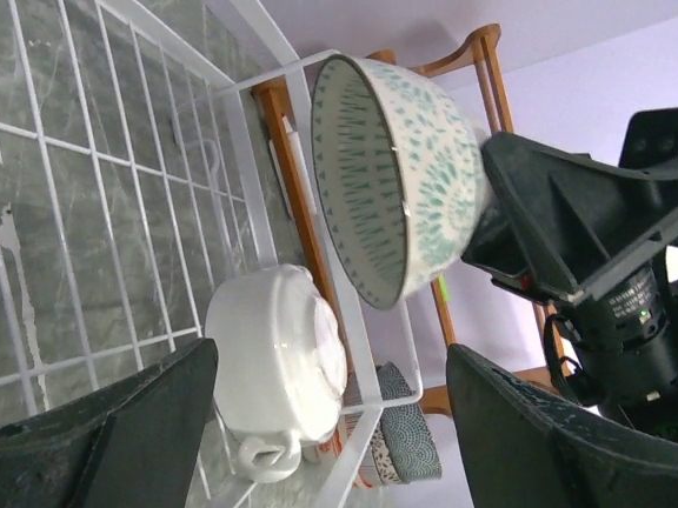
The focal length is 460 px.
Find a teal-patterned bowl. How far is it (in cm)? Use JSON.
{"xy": [399, 175], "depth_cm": 16.3}
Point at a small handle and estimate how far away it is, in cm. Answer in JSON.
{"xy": [268, 459], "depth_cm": 23.3}
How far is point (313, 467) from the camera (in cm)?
46.7
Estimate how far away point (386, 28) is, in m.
0.588
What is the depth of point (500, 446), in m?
0.094
